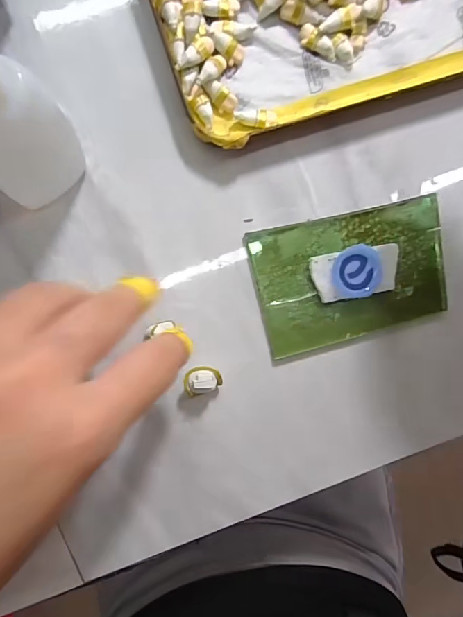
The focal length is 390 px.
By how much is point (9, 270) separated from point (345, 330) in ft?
0.599

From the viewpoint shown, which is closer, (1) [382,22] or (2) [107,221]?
(2) [107,221]

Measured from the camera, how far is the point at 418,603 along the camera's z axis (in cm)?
100.7

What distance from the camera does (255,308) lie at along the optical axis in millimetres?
220

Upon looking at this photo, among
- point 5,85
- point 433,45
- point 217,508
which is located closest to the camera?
point 5,85

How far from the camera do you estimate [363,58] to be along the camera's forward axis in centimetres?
23.5

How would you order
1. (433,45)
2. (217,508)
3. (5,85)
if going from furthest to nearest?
(433,45) > (217,508) > (5,85)

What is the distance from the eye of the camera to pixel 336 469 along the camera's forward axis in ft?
0.724

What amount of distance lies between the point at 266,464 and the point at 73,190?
18.2 centimetres

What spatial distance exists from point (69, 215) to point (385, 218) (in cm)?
16.9

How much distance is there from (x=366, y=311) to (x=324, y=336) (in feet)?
0.087

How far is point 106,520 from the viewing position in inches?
7.87

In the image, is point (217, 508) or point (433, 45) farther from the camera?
point (433, 45)

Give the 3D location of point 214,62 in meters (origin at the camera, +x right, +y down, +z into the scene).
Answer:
(-0.010, -0.117, 0.218)

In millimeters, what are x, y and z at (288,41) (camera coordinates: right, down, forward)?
(27, -131, 230)

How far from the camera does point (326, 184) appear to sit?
232 mm

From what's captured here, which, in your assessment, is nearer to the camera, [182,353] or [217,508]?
[182,353]

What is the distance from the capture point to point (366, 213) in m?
0.229

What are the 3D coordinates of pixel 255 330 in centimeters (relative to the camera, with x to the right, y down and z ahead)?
(1.3, 1.4, 22.0)

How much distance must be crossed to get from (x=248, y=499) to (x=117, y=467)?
0.078m

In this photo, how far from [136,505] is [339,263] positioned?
17.5 centimetres

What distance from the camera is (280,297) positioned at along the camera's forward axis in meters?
0.220

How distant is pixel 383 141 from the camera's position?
0.778 ft
